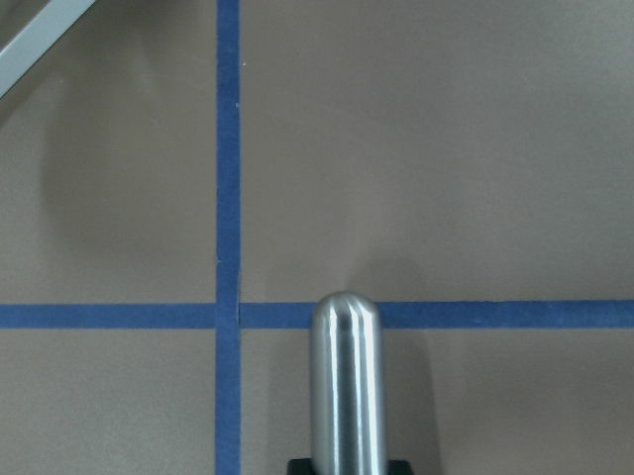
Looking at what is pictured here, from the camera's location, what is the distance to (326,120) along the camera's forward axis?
0.181 metres

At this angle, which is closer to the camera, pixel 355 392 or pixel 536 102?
pixel 355 392

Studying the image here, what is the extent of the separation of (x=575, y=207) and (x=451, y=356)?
70 mm

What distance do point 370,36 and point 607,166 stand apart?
0.331 ft

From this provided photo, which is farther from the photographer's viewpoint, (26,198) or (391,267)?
(26,198)

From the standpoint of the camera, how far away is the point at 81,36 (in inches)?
7.84

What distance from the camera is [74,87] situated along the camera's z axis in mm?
197

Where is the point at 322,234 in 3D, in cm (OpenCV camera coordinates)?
(0.2, -0.2, 17.7)

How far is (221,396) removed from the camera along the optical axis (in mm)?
176

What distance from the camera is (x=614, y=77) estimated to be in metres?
0.169

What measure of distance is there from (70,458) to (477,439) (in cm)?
15.6

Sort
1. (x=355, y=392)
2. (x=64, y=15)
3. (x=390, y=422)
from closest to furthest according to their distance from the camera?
(x=355, y=392)
(x=390, y=422)
(x=64, y=15)

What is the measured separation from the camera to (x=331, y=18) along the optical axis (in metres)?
0.185

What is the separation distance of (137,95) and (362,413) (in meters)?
0.154

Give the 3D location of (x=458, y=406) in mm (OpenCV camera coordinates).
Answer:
(50, 59, 164)

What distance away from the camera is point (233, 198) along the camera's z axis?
0.183 metres

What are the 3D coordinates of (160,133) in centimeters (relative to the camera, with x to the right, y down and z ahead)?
(-6.4, -4.4, 19.0)

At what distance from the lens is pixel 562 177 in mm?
167

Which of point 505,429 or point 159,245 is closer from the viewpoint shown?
point 505,429

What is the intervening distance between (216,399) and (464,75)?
0.156 meters

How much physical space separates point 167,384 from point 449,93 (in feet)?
0.512

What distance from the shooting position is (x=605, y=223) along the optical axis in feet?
0.538

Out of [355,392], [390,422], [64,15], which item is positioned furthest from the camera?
[64,15]
